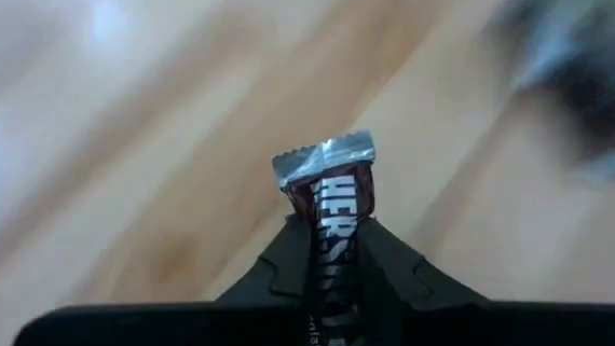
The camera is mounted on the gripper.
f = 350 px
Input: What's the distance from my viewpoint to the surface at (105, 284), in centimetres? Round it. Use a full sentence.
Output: The surface at (105, 284) sits 13 centimetres from the camera.
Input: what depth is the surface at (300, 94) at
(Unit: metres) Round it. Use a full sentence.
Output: Looking through the camera, the surface at (300, 94) is about 0.15 metres away.
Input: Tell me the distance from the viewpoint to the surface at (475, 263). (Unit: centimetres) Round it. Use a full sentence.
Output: From the viewpoint of this photo, the surface at (475, 263) is 13 centimetres away.
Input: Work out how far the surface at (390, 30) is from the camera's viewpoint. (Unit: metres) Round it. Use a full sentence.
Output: From the lens, the surface at (390, 30) is about 0.16 metres away.
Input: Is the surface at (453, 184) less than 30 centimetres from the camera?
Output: yes
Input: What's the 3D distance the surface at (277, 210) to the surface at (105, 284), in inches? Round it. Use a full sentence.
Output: As the crow flies, the surface at (277, 210) to the surface at (105, 284) is 3 inches.
